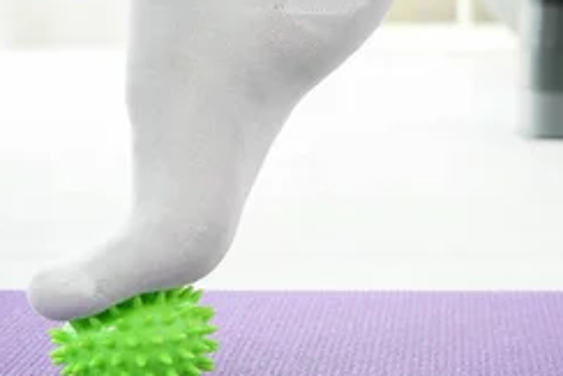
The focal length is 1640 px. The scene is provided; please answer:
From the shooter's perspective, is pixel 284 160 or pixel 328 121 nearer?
pixel 284 160

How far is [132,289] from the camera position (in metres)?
0.97

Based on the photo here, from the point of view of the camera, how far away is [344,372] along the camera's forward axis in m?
1.04

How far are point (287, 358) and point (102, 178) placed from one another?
41.2 inches

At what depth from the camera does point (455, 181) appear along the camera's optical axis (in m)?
2.02

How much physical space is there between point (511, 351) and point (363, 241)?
533 millimetres

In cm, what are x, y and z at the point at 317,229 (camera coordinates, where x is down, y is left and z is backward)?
(4, -4, -169)

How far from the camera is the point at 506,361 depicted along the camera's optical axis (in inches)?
42.0

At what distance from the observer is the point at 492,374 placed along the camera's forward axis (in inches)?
40.5

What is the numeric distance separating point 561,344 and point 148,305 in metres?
0.30

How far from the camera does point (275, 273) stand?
1.46 m

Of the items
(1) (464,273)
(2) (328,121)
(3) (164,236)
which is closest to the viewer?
(3) (164,236)

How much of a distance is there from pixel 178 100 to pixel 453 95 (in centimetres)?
210

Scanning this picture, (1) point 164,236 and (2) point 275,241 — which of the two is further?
(2) point 275,241

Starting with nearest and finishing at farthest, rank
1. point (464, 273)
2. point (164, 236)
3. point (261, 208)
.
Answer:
1. point (164, 236)
2. point (464, 273)
3. point (261, 208)

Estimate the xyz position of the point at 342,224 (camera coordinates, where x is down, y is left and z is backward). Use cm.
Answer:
(4, -6, -172)

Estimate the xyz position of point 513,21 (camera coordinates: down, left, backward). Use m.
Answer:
(-0.34, -0.48, -3.35)

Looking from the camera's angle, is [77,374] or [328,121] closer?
[77,374]

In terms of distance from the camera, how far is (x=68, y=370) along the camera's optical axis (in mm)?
1003

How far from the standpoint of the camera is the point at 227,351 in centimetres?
112

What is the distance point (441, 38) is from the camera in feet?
14.3

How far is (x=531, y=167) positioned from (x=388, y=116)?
0.63 meters

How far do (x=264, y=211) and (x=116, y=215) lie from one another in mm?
162
